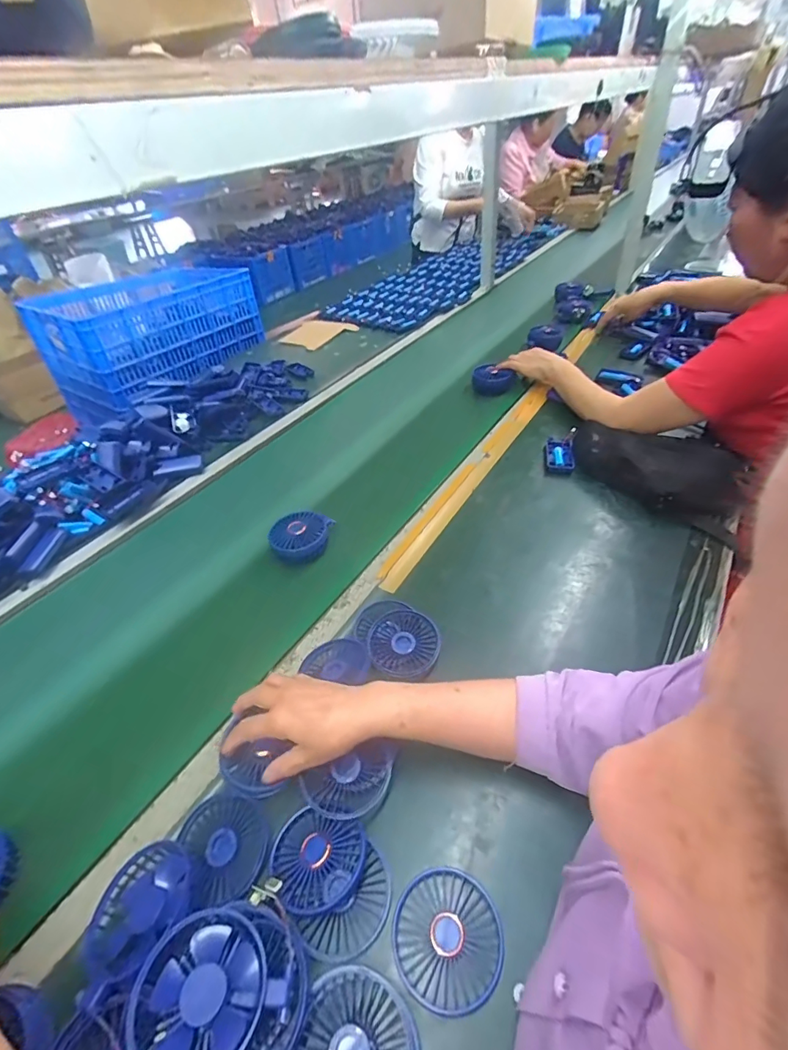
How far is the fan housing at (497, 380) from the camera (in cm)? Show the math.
Endpoints: (471, 380), (518, 380)
Physical size: about 10.8 cm
Size in pixels = 518 - 471 = 47 px
Focal length: about 450 px
Distance from the camera = focal length * physical size / size in pixels = 450 * 10.8 / 47 = 103.4 cm
